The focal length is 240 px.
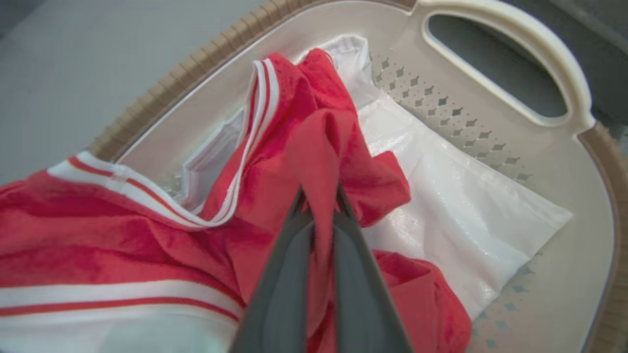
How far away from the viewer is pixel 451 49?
0.147 m

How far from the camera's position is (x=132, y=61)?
0.296m

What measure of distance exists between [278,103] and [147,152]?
0.261 ft

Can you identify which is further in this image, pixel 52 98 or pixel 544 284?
pixel 52 98

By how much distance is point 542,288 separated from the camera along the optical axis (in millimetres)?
130

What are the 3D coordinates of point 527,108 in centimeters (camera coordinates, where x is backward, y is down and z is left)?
(-13.8, -3.5, -12.6)

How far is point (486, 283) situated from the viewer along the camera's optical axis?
0.523ft

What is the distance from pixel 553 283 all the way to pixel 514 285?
2.2 centimetres

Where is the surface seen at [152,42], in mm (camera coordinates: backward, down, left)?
(-303, -164, 212)

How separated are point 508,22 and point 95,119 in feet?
1.303

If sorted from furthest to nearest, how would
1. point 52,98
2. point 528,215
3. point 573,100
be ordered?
point 52,98
point 528,215
point 573,100

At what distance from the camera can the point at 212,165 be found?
0.532ft

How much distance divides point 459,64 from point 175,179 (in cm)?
19.7

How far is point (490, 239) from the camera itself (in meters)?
0.163

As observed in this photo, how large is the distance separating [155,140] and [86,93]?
25.9 cm

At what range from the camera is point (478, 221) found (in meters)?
0.168

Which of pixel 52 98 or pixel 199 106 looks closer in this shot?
pixel 199 106

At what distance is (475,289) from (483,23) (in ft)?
0.553

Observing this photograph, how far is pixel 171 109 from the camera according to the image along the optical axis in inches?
5.21

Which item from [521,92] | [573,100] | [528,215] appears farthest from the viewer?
[528,215]

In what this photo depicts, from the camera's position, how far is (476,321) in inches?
5.95

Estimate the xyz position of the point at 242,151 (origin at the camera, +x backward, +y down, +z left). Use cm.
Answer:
(-14.5, -1.0, 4.4)

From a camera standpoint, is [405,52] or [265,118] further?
[405,52]
